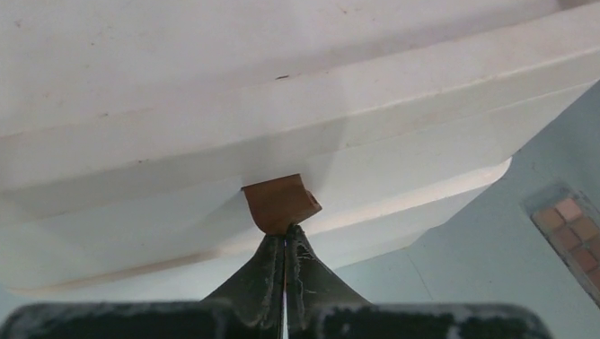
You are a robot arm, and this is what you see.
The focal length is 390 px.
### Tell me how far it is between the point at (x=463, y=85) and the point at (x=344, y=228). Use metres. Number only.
0.098

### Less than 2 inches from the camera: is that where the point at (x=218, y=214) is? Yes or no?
No.

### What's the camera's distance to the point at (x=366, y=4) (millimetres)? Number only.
130

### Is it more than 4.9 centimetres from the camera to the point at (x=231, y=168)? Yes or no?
Yes.

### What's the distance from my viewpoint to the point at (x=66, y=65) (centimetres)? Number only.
11.7

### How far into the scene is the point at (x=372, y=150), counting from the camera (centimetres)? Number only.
13.4

